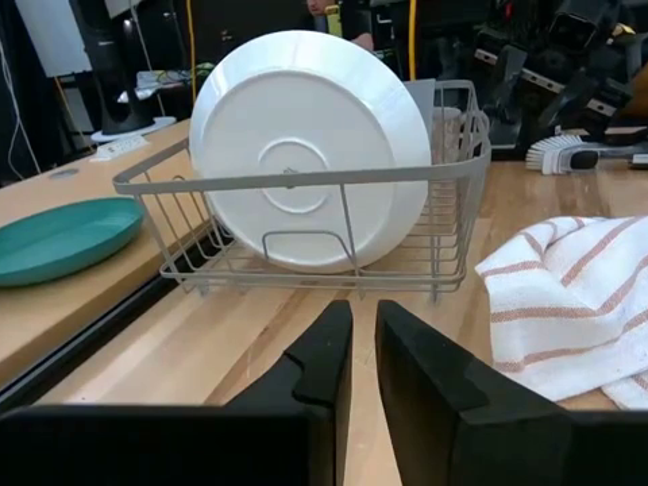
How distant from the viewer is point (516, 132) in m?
0.71

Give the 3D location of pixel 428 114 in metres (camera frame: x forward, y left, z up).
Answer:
(0.594, -0.140, 0.174)

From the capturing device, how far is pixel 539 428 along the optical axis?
0.04 metres

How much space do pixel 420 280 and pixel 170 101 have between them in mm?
2384

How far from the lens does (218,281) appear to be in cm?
49.2

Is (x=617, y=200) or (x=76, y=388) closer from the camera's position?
(x=76, y=388)

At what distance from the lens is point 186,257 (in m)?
0.54

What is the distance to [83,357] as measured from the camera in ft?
1.31

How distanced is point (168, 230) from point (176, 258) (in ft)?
0.46

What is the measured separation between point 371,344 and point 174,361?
0.17 m

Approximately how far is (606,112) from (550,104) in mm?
78

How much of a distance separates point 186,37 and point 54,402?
102.78 inches

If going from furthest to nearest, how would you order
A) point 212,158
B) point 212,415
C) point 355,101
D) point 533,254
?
1. point 212,158
2. point 355,101
3. point 533,254
4. point 212,415

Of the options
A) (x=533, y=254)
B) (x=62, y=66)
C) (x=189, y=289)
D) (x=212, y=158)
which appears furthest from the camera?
(x=62, y=66)

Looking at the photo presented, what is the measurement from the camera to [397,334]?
0.278ft

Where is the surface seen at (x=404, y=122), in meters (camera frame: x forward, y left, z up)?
(0.338, -0.061, 0.093)

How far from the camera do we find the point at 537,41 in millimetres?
511

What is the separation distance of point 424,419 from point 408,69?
3.685ft

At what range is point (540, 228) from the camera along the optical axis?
0.32m

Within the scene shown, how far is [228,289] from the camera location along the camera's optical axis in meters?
0.48

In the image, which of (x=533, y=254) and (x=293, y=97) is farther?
(x=293, y=97)

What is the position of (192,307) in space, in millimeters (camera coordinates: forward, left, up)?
(455, 138, -67)

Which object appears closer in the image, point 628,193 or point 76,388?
point 76,388
